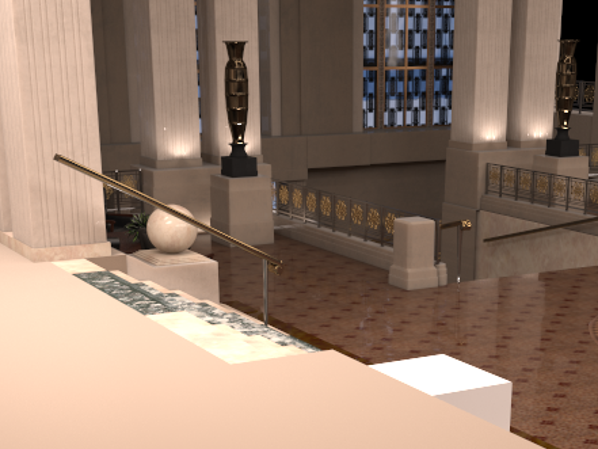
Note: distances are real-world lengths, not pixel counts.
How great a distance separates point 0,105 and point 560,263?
408 inches

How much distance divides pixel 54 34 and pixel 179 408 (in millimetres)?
5255

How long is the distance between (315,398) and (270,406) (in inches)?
12.0

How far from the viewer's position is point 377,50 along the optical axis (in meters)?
28.6

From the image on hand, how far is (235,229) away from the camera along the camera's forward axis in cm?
1757

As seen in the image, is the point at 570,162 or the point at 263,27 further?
the point at 263,27

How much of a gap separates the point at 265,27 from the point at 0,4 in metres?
15.9

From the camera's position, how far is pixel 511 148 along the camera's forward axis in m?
21.7

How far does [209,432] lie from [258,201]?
446 inches

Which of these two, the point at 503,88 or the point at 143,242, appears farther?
the point at 503,88

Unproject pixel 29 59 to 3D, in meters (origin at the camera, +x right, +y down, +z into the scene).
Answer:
(-2.34, -1.40, 11.08)

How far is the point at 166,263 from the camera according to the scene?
1195 cm

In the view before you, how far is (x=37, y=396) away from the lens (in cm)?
713

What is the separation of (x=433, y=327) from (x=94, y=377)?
5.91 metres

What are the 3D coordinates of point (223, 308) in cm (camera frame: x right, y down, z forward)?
(-74, 81, 1171)

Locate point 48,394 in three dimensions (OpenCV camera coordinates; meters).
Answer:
(-1.50, 1.01, 7.18)

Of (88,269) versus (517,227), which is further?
(517,227)

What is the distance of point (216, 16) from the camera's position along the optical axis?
1879 cm

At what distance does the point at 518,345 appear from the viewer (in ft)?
39.4

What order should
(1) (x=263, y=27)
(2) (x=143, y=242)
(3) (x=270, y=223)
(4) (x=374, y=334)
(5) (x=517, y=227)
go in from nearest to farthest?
1. (4) (x=374, y=334)
2. (2) (x=143, y=242)
3. (3) (x=270, y=223)
4. (5) (x=517, y=227)
5. (1) (x=263, y=27)

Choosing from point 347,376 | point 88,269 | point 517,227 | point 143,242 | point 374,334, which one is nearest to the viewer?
point 347,376

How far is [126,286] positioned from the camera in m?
10.2

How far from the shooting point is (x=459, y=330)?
498 inches
